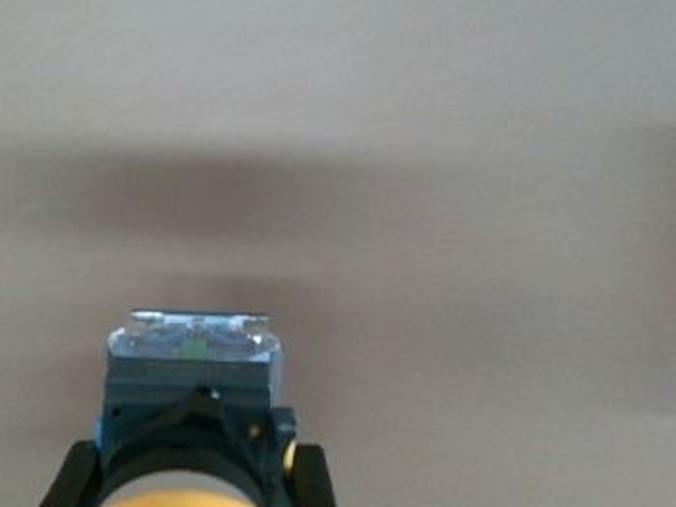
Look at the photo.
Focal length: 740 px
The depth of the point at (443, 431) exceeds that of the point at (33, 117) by 4.6 centimeters.
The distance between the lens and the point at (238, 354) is 15.5 centimeters.
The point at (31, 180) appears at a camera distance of 25.1 centimeters.
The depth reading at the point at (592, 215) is 28.5 centimeters.
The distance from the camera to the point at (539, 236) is 28.4 centimeters.
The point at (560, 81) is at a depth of 27.4 centimeters.
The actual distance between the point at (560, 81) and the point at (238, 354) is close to 17.6 centimeters.
